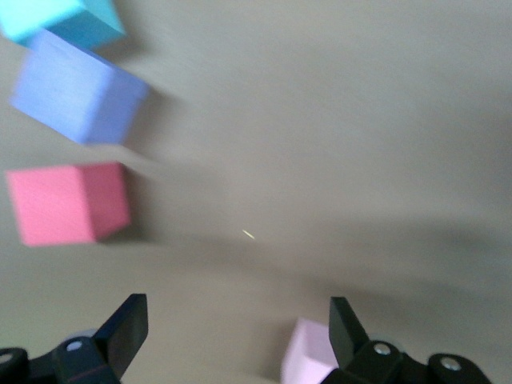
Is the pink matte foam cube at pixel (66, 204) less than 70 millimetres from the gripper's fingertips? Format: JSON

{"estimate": false}

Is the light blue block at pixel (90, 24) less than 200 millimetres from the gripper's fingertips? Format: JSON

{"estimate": false}

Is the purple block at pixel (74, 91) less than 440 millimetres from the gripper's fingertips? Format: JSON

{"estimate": true}

